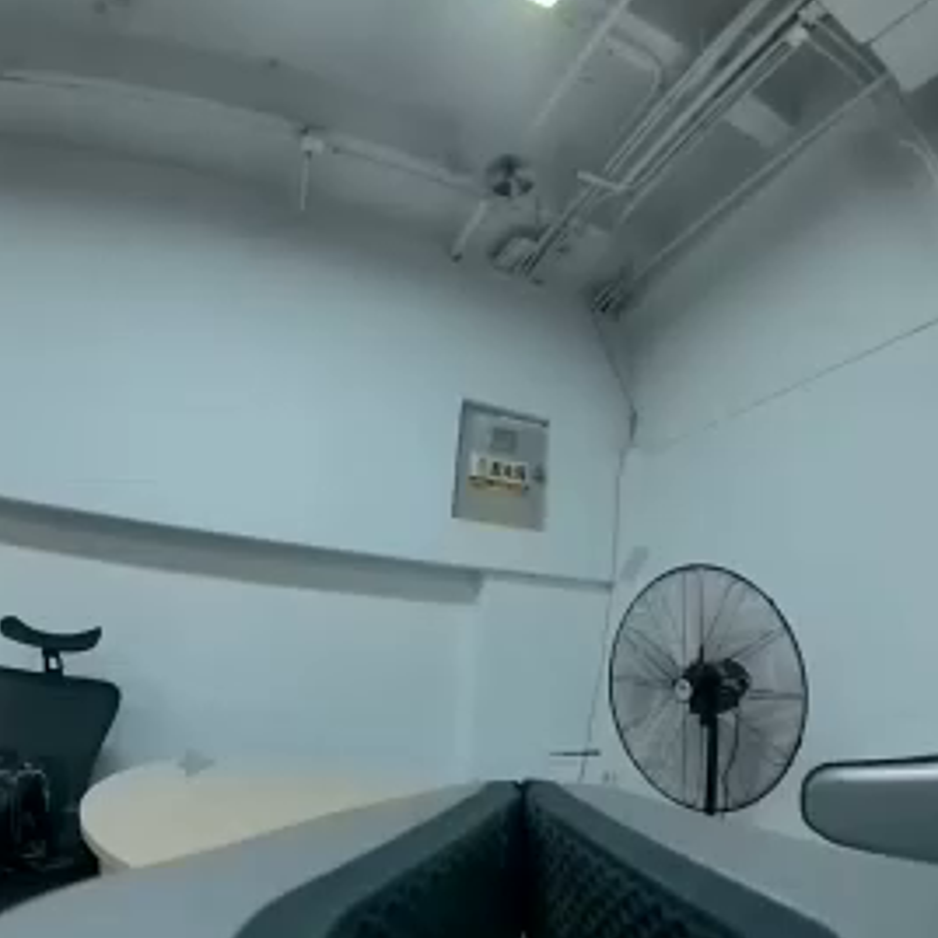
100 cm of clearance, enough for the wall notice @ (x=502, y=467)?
yes
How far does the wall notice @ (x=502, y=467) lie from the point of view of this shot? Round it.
Roughly 273 cm from the viewpoint.
